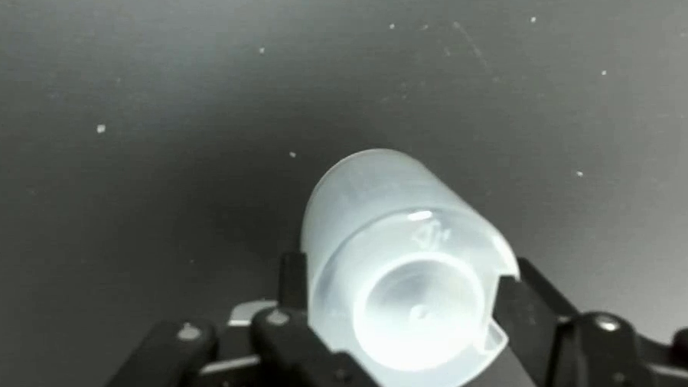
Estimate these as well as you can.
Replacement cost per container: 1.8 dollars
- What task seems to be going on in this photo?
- A gripper seems to be grasping a small cup-like container over a flat surface.
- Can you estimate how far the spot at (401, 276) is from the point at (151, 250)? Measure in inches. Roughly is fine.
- About 3 in
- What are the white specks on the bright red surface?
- The surface is dark grey, not red; the specks look like small bits of debris.
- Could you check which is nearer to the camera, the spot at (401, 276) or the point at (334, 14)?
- The spot at (401, 276)
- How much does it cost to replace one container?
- Replacing one container costs 1.8 dollars.
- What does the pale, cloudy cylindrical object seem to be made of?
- Translucent plastic
